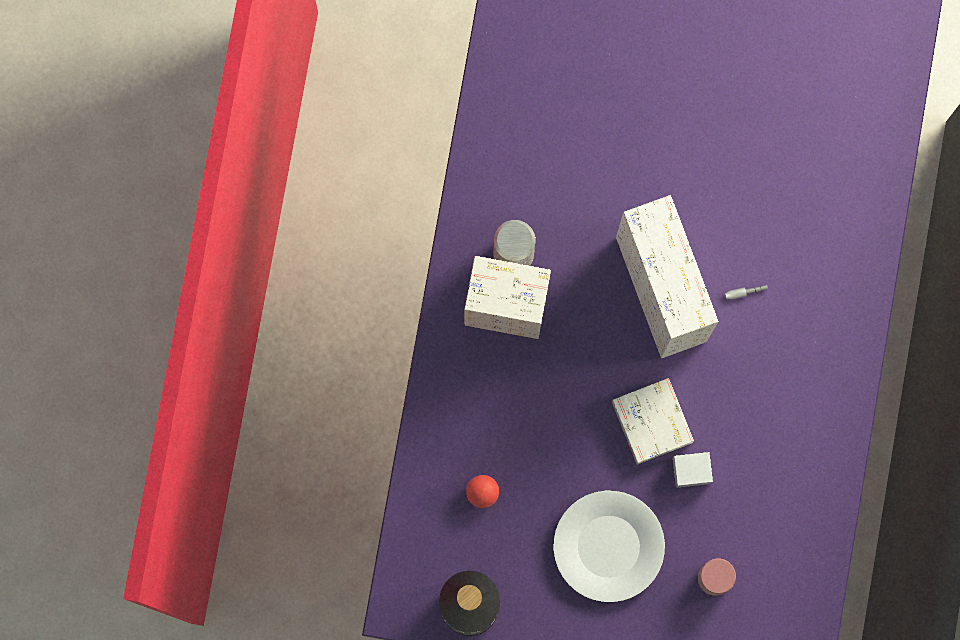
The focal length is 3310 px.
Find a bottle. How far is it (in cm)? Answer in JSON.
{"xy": [469, 603], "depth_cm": 400.5}
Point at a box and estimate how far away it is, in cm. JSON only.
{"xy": [666, 276], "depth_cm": 413.6}
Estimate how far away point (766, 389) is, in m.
4.34
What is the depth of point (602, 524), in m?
4.31
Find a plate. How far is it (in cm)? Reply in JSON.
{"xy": [609, 546], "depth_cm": 431.0}
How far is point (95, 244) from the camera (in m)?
5.27
